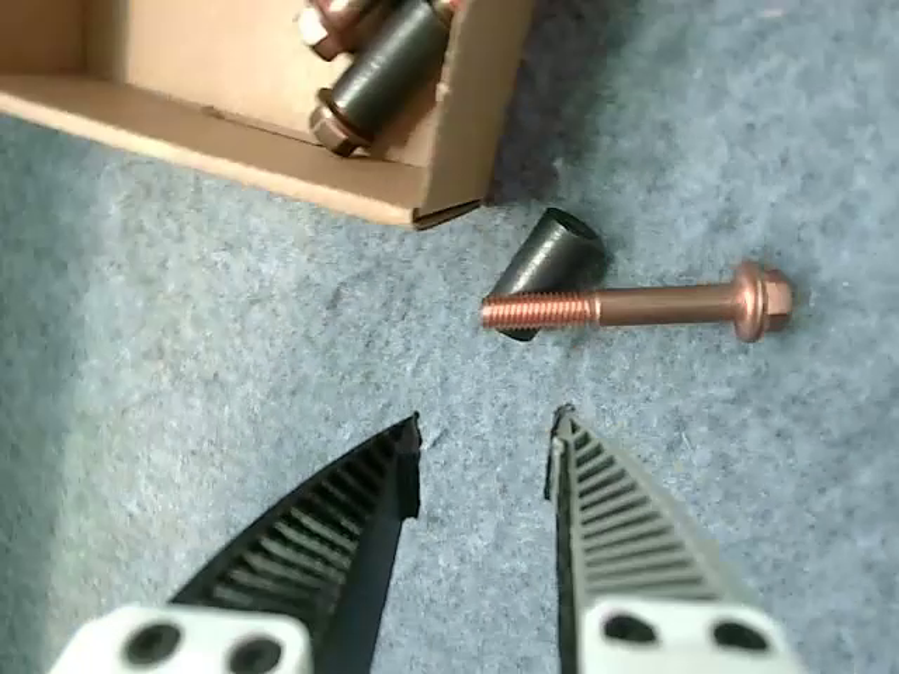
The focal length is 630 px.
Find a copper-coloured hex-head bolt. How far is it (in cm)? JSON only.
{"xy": [756, 301], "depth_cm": 15.1}
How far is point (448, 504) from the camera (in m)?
0.218
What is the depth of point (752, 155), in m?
0.155
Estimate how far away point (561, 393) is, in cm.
19.1
